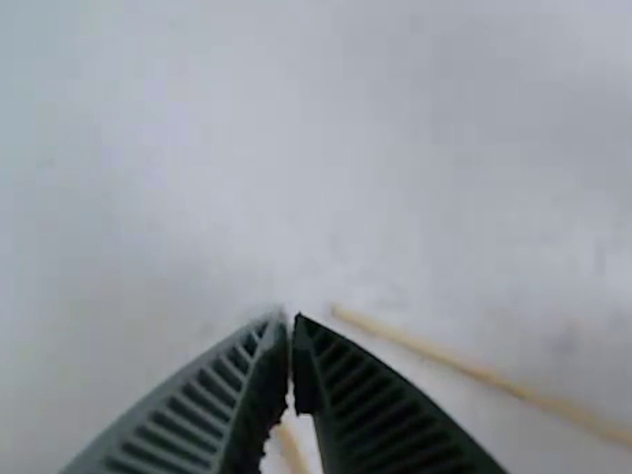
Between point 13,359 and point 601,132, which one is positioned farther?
point 601,132

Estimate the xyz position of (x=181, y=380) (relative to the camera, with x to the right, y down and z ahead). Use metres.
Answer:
(-0.023, 0.024, 0.105)

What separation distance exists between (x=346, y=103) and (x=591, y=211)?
120 millimetres

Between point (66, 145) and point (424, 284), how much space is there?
0.579ft

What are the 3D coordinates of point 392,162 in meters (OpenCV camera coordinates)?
(0.035, -0.034, 0.277)

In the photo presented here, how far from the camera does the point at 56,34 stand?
0.331m

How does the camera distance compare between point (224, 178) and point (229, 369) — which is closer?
point (229, 369)

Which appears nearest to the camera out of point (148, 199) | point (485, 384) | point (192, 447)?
point (192, 447)

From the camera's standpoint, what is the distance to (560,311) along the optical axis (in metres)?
0.237

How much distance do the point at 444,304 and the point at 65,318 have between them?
0.485ft

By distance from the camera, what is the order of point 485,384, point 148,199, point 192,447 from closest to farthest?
1. point 192,447
2. point 485,384
3. point 148,199

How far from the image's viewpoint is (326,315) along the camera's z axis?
9.45 inches

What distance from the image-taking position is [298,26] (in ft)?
1.072

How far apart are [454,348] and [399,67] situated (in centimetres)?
14.8

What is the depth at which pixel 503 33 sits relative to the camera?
0.319 metres

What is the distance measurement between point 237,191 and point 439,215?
88 millimetres

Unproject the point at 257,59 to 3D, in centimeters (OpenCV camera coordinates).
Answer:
(-3.0, -9.1, 31.5)

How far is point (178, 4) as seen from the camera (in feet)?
1.114

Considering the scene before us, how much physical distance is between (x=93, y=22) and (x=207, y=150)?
0.379 feet

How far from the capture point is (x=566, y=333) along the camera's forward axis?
0.233 meters

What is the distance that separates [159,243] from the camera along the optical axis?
10.24 inches

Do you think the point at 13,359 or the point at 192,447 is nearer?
the point at 192,447

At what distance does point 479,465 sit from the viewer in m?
0.087
